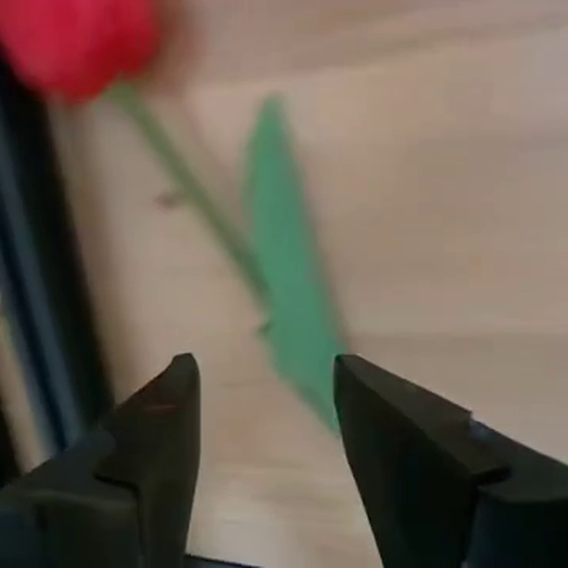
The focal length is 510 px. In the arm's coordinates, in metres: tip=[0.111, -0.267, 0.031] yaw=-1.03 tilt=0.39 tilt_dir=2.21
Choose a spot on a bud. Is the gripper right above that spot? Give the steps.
Bud: pixel (71, 37)
Where the gripper would land: (315, 299)
Offset right in the image ~ -0.067 m
Offset up in the image ~ 0.071 m
Image right, in the arm's axes = (cos(yaw), sin(yaw)) = (cos(-1.03), sin(-1.03)) = (0.515, -0.857)
Image up, in the arm's axes = (-sin(yaw), cos(yaw)) = (0.857, 0.515)
Move = offset right * image right + offset up * image up = -0.067 * (0.515, -0.857) + 0.071 * (0.857, 0.515) = (0.026, 0.094) m
Target = tip + move = (0.111, -0.267) + (0.026, 0.094) = (0.137, -0.173) m
Distance to move = sqrt(0.026**2 + 0.094**2) = 0.098 m
Lined up (within 0.02 m)? 0.098 >= 0.02, so no
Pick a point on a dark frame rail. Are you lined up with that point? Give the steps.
Dark frame rail: pixel (13, 269)
Where the gripper would land: (315, 299)
Offset right in the image ~ -0.100 m
Offset up in the image ~ 0.001 m
Image right, in the arm's axes = (cos(yaw), sin(yaw)) = (cos(-1.03), sin(-1.03)) = (0.515, -0.857)
Image up, in the arm's axes = (-sin(yaw), cos(yaw)) = (0.857, 0.515)
Move = offset right * image right + offset up * image up = -0.100 * (0.515, -0.857) + 0.001 * (0.857, 0.515) = (-0.051, 0.086) m
Target = tip + move = (0.111, -0.267) + (-0.051, 0.086) = (0.060, -0.181) m
Distance to move = sqrt((-0.051)**2 + 0.086**2) = 0.100 m
Lined up (within 0.02 m)? 0.100 >= 0.02, so no
